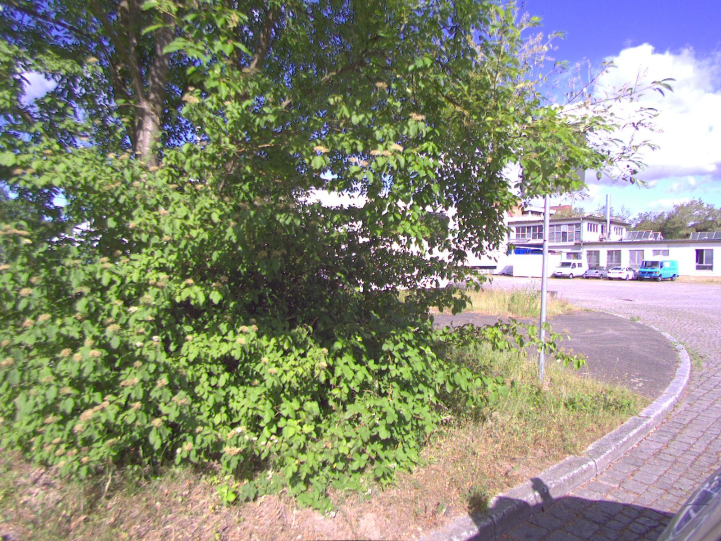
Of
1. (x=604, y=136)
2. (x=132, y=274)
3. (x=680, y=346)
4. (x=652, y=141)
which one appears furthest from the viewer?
(x=680, y=346)

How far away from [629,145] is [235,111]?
2337mm

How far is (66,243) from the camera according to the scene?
2.59m

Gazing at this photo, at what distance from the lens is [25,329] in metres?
2.44

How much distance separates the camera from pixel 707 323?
39.5ft

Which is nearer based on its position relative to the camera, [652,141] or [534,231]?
[652,141]

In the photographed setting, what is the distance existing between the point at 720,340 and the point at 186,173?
11042mm

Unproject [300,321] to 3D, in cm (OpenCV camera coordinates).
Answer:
(-73, 59, 538)

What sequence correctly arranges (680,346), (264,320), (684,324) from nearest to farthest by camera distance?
(264,320) < (680,346) < (684,324)

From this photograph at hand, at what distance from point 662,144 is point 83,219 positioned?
3471mm

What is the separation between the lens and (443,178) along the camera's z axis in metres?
2.59

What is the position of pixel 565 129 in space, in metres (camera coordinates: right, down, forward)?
(0.77, -0.51, 1.70)

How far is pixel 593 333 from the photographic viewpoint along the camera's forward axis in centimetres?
924

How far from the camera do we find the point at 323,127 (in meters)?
1.93

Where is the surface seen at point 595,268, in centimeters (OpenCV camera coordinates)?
(2565, -20, 4931)

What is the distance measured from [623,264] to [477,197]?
2029 inches

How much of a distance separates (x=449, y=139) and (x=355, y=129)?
1.51 ft

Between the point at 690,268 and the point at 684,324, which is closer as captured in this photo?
the point at 684,324

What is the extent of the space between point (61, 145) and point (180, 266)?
0.89m

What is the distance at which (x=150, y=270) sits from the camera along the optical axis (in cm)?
252

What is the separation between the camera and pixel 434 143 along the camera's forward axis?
2234mm

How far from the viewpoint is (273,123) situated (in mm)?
2182
